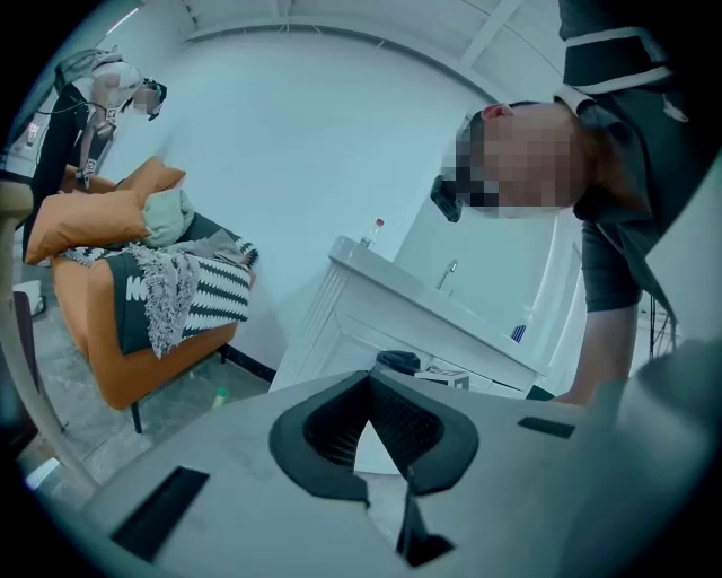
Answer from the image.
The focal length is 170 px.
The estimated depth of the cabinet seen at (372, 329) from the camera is 356 millimetres.
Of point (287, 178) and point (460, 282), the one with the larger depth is point (460, 282).
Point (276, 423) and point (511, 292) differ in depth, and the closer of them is point (276, 423).
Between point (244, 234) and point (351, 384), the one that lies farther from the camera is point (244, 234).
